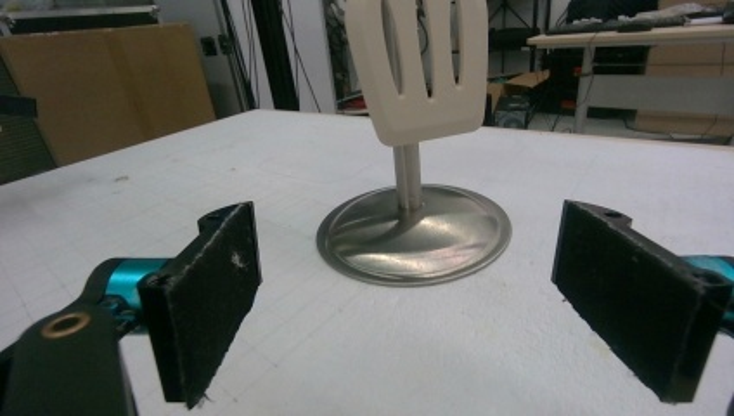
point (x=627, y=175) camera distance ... 32.4 cm.
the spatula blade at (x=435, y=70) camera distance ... 22.5 cm.
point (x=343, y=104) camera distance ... 303.5 cm.
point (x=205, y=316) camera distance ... 7.3 cm.
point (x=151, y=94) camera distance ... 185.0 cm.
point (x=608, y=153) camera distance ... 37.5 cm.
